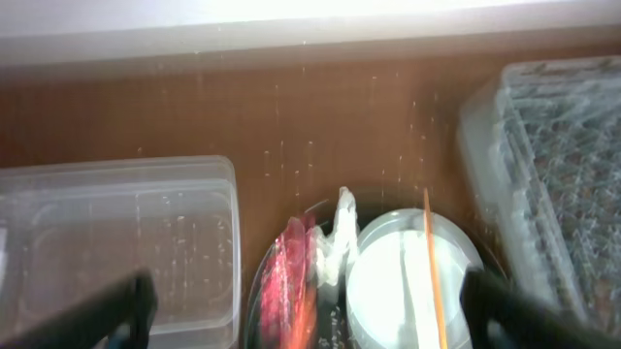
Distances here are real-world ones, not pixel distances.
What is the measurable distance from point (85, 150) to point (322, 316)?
43.8cm

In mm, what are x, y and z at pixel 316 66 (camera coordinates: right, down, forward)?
(9, -196, 565)

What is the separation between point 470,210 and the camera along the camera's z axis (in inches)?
18.88

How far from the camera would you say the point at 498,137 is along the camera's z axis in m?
0.433

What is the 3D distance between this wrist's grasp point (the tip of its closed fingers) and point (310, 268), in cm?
32.4

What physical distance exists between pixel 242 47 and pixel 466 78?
16.19 inches

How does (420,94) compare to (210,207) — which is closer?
(210,207)

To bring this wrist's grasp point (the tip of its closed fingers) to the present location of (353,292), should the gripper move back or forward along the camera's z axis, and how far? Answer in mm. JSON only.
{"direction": "forward", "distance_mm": 321}

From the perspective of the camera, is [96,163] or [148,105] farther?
[148,105]

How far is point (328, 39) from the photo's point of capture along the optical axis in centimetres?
57.8

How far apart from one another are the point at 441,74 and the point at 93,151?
1.978ft

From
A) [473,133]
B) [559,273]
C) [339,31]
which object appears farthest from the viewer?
[339,31]

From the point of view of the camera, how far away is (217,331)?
1.323 feet

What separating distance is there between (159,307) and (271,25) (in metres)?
0.465

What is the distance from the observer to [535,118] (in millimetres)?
512

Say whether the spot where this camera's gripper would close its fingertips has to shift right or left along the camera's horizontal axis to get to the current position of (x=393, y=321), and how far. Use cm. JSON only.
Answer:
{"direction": "right", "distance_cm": 10.9}

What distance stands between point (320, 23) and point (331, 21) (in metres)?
0.019

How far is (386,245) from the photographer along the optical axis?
441 mm

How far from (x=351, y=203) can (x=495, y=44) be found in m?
0.440

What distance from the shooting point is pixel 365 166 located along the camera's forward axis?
499 mm

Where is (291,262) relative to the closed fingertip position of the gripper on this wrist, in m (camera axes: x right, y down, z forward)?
(-0.025, 0.081, 0.320)

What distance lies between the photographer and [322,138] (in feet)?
1.686

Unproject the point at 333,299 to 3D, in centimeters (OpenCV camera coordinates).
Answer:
(2.9, 16.5, 41.9)

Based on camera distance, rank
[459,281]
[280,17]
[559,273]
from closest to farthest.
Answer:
1. [559,273]
2. [459,281]
3. [280,17]

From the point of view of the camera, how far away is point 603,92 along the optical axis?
47.4 centimetres

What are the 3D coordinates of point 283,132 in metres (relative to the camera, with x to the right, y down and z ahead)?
(-0.045, -0.070, 0.515)
